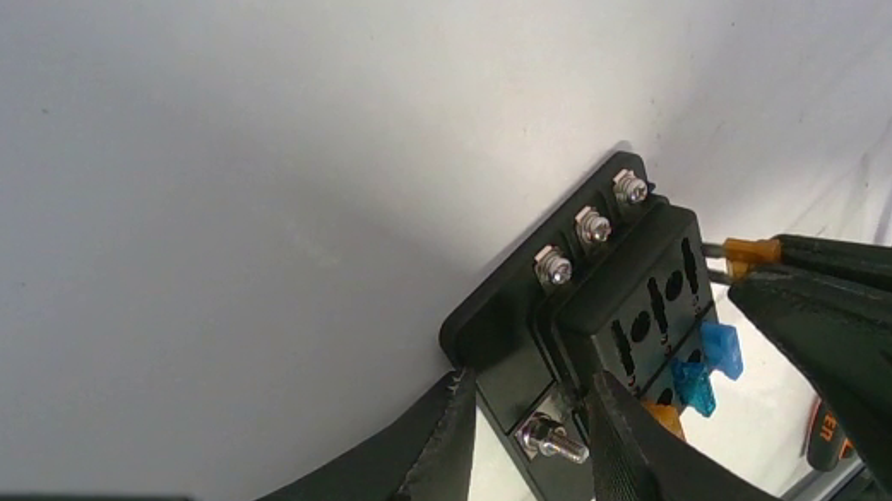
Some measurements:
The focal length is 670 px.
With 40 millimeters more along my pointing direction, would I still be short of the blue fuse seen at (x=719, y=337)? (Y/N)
N

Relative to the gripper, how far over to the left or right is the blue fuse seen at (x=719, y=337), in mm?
56 millimeters to the right or so.

